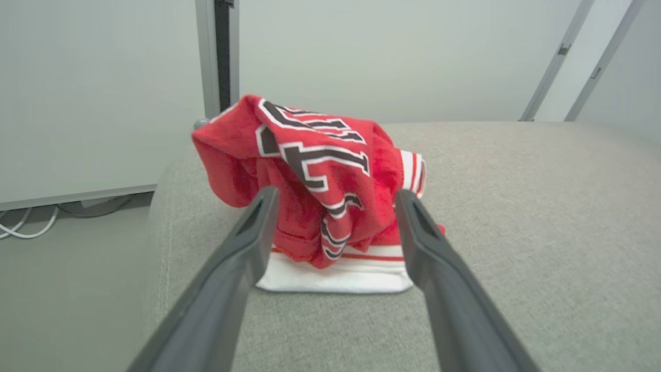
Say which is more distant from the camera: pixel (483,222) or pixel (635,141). pixel (635,141)
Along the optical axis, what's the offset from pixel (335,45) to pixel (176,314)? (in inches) -23.8
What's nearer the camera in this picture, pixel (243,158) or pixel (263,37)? pixel (243,158)
